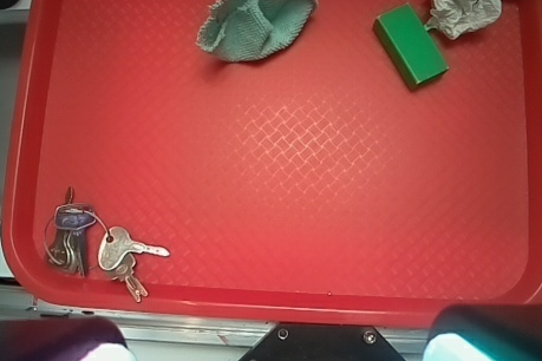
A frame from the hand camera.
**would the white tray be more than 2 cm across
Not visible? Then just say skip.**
skip

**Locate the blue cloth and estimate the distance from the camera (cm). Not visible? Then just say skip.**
column 252, row 17, 29.1 cm

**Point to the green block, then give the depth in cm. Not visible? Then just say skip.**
column 409, row 45, 30.0 cm

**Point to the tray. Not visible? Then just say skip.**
column 285, row 309

